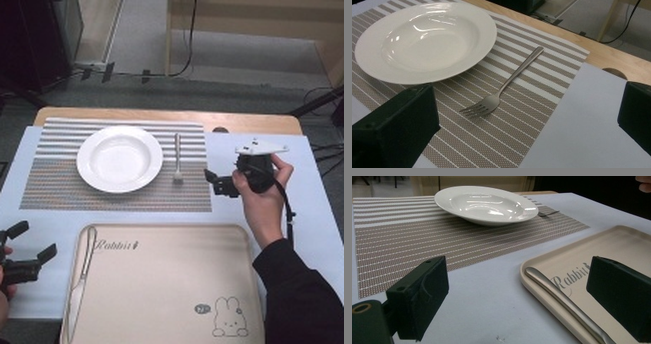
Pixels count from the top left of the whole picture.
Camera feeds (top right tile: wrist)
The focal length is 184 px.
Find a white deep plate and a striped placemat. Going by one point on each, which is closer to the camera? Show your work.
White deep plate: at (426, 40), depth ≈ 32.9 cm
Striped placemat: at (505, 134), depth ≈ 22.8 cm
Depths: 22.8 < 32.9
Closer to the camera: striped placemat
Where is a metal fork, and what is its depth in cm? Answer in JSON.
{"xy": [502, 85], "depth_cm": 27.2}
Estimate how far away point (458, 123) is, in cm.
23.6
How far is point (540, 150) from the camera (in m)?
0.217
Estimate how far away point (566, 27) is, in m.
1.647
